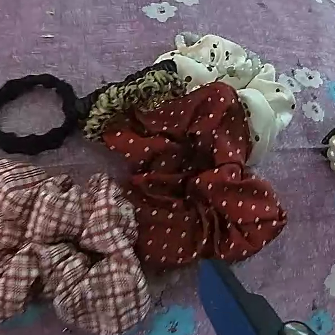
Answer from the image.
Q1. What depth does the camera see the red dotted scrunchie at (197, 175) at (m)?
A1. Depth: 0.164 m.

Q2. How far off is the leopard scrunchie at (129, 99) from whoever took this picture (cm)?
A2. The camera is 15.8 cm from the leopard scrunchie at (129, 99).

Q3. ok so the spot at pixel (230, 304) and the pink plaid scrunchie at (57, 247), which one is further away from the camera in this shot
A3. the pink plaid scrunchie at (57, 247)

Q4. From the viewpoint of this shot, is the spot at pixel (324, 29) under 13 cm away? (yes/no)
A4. no

